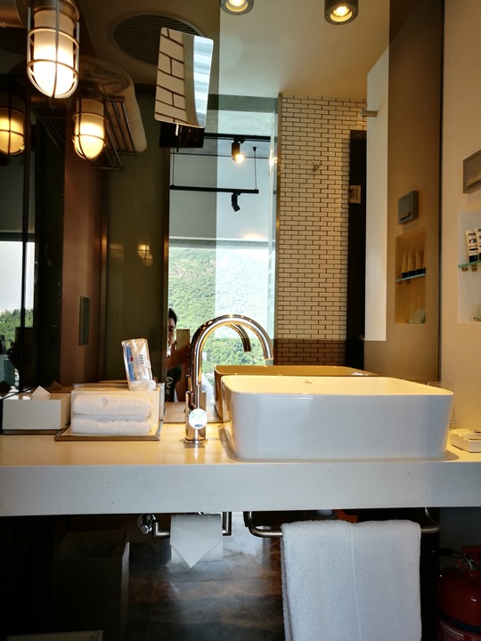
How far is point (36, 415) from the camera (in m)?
1.22
